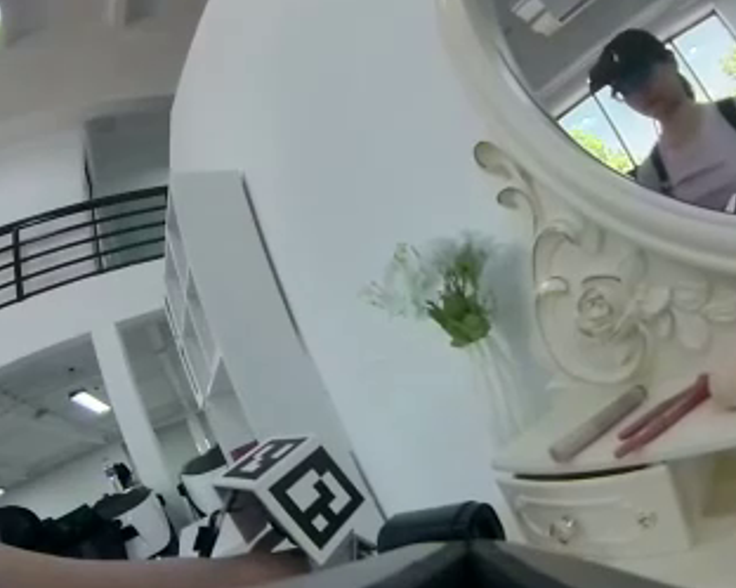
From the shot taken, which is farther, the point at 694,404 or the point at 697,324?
the point at 697,324

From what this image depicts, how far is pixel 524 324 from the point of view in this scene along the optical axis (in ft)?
1.322

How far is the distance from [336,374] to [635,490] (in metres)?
0.893

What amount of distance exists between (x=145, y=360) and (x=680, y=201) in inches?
155.44

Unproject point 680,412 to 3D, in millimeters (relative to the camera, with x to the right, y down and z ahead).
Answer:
(220, 79, 180)

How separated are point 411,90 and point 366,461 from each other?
3.094ft

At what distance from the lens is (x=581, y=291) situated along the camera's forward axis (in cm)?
31.3

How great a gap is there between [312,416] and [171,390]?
9.433 ft

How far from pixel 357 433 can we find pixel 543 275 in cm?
81.2

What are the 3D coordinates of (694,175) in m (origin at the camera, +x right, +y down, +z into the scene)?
(0.256, -0.112, 0.213)

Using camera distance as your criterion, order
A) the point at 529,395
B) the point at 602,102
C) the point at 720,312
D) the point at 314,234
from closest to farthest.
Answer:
the point at 720,312, the point at 602,102, the point at 529,395, the point at 314,234

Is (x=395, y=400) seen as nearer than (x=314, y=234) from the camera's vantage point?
Yes

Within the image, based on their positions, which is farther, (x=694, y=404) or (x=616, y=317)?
(x=616, y=317)

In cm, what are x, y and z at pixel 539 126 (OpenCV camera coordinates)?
(16.1, -17.6, 32.3)

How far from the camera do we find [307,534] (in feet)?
0.638

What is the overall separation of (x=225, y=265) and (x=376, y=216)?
0.688m

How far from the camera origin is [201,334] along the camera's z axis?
129.0 cm

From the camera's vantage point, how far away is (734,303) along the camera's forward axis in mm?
194

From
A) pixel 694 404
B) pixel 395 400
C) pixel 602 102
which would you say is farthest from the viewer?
pixel 395 400

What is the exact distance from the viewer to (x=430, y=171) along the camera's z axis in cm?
54.0

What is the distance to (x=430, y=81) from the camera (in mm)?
504

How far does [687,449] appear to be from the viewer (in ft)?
0.486

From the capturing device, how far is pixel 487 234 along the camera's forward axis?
0.431m
